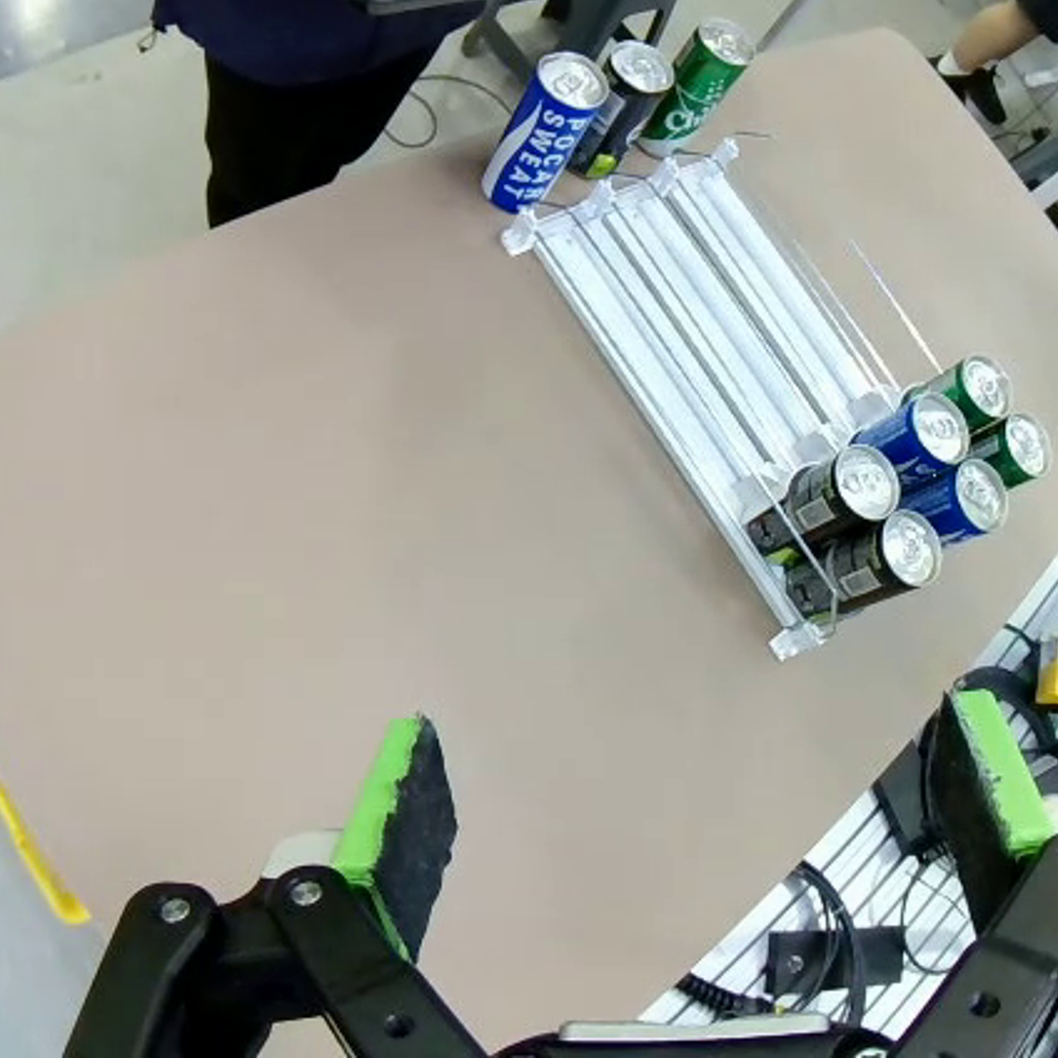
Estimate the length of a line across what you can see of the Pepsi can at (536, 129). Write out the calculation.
Real span ≈ 4.6 cm
Opposite edges: (513, 118), (572, 147)
Span in pixels = √((572 − 513)² + (147 − 118)²) = 66 px
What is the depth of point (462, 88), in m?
1.814
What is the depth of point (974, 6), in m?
3.060
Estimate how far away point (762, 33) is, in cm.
237.0
